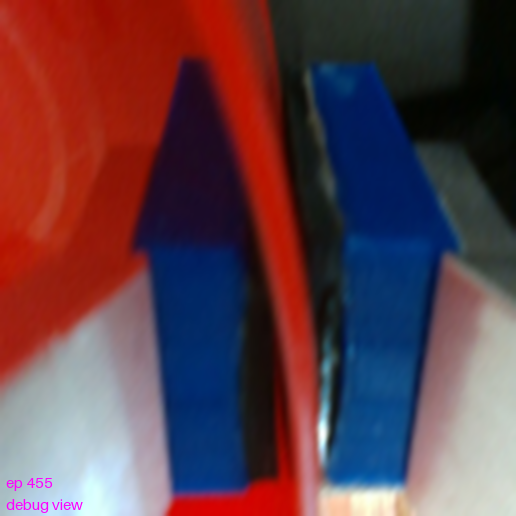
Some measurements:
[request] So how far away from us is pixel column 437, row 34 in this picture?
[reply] 265 mm.
